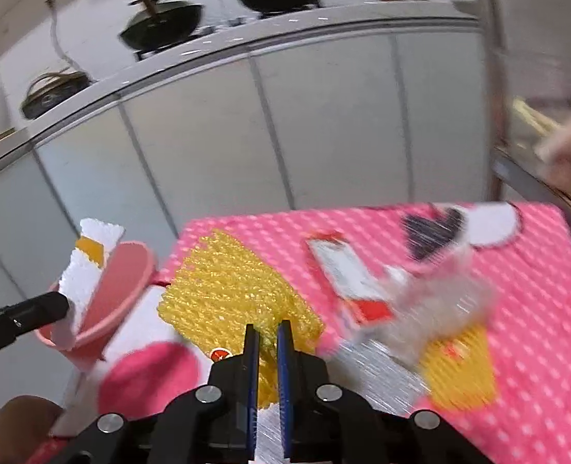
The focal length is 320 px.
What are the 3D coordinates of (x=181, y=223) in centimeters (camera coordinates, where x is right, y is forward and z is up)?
(-33.8, 100.4, 3.1)

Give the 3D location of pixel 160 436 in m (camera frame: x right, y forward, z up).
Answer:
(-0.028, 0.057, -0.046)

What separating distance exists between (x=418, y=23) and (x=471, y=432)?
94.1 cm

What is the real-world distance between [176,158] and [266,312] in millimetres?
849

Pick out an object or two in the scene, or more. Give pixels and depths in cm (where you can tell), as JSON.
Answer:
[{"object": "bin", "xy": [121, 286], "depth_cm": 50.5}, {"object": "pink dotted cloth", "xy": [549, 373]}, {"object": "dark scrubber", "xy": [429, 226], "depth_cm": 29.1}, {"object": "yellow foam net", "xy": [234, 294]}, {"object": "red-and-white box", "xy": [348, 281], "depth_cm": 27.3}]

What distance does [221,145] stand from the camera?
876 millimetres

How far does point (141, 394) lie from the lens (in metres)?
0.238

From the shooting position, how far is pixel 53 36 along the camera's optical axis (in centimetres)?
101.0

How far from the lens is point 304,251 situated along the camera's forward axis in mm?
361

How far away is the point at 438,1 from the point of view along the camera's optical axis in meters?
0.662

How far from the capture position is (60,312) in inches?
6.43

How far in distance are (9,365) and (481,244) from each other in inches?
40.05

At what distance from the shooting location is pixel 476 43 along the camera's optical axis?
2.365 ft

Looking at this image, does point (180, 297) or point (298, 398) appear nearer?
point (298, 398)

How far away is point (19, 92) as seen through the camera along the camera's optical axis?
1.109 m

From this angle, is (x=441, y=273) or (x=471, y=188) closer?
(x=441, y=273)

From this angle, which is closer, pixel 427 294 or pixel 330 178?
pixel 427 294

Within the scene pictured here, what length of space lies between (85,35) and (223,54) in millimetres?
937
